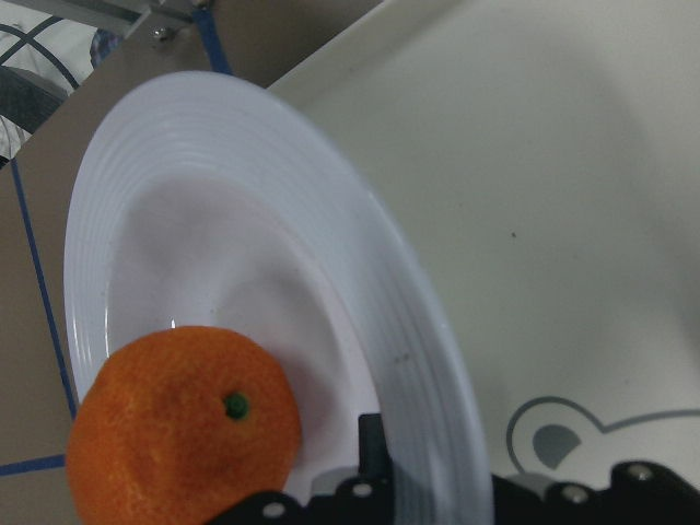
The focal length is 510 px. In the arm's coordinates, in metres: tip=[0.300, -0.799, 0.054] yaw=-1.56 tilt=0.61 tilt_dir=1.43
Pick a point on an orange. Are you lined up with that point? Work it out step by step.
Orange: at (186, 429)
Spot straight below the gripper: (450, 407)
Offset right in the image ≈ -0.032 m
Offset up in the image ≈ 0.014 m (as if seen from straight overhead; perspective puts the point's pixel below the landing spot)
Image right, in the arm's axes = (cos(yaw), sin(yaw)) = (cos(-1.56), sin(-1.56)) = (0.011, -1.000)
Image up, in the arm's axes = (-sin(yaw), cos(yaw)) = (1.000, 0.011)
Move = offset right × image right + offset up × image up = -0.032 × (0.011, -1.000) + 0.014 × (1.000, 0.011) = (0.014, 0.032) m
Target = tip + move = (0.300, -0.799) + (0.014, 0.032) = (0.314, -0.767) m
Distance to move = √(0.014² + 0.032²) = 0.035 m
Lined up (within 0.02 m)? 0.035 ≥ 0.02, so no
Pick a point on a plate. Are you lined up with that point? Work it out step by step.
Plate: at (220, 213)
Spot straight below the gripper: (450, 407)
Offset right in the image ≈ -0.044 m
Offset up in the image ≈ 0.074 m
Image right, in the arm's axes = (cos(yaw), sin(yaw)) = (cos(-1.56), sin(-1.56)) = (0.011, -1.000)
Image up, in the arm's axes = (-sin(yaw), cos(yaw)) = (1.000, 0.011)
Move = offset right × image right + offset up × image up = -0.044 × (0.011, -1.000) + 0.074 × (1.000, 0.011) = (0.074, 0.045) m
Target = tip + move = (0.300, -0.799) + (0.074, 0.045) = (0.374, -0.754) m
Distance to move = √(0.074² + 0.045²) = 0.087 m
Lined up (within 0.02 m)? 0.087 ≥ 0.02, so no
